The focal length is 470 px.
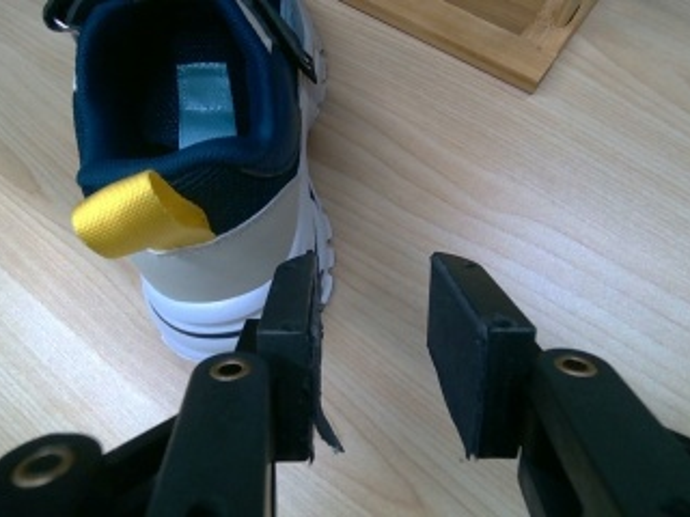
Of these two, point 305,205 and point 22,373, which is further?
point 22,373

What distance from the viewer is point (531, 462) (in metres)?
0.07

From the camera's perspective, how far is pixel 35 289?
0.730 feet

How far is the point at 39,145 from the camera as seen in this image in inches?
9.79

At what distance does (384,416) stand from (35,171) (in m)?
0.22

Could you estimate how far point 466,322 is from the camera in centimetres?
7.9

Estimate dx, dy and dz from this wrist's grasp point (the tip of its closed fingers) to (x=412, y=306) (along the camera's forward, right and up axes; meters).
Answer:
(0.093, 0.023, -0.015)

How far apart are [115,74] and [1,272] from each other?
0.13 metres

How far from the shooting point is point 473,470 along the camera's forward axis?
7.23 inches

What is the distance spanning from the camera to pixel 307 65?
0.18 metres

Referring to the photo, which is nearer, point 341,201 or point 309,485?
point 309,485

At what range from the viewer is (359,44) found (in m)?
0.25

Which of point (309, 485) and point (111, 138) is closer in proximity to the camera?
point (111, 138)

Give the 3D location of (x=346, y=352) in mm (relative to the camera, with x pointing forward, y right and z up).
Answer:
(202, 0, -40)

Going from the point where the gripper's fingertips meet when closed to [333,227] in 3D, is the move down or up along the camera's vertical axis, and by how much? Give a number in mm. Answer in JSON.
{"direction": "up", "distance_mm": 21}

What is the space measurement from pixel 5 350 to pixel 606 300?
0.889 ft

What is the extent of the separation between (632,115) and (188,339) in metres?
0.23

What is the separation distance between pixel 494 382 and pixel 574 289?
149 mm

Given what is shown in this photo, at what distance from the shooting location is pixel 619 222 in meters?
0.21

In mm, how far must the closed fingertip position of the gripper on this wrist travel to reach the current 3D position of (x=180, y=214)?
50

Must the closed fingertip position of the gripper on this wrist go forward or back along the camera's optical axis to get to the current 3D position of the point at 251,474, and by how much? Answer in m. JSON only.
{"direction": "back", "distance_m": 0.062}

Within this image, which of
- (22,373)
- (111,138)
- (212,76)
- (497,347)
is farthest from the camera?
(22,373)

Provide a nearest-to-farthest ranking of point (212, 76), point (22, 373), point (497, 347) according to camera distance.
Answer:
1. point (497, 347)
2. point (212, 76)
3. point (22, 373)

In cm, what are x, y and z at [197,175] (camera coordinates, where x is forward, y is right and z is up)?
(12.0, -3.8, 2.1)

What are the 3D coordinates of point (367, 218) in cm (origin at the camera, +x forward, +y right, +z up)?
(22.1, 1.1, 1.9)

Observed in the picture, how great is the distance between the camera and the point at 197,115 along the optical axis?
0.575ft

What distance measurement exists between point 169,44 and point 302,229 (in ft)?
0.29
